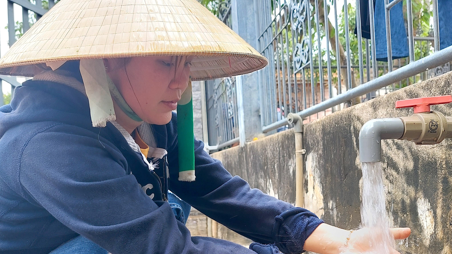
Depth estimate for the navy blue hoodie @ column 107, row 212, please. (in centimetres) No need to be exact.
The camera is 92 centimetres from the navy blue hoodie @ column 107, row 212.
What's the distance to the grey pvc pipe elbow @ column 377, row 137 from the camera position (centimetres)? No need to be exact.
About 92 centimetres.
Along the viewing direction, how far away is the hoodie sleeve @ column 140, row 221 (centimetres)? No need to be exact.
Somewhere near 92 centimetres.
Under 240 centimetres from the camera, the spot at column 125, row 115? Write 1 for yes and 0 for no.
1
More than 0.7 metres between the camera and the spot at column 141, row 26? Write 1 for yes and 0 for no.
1
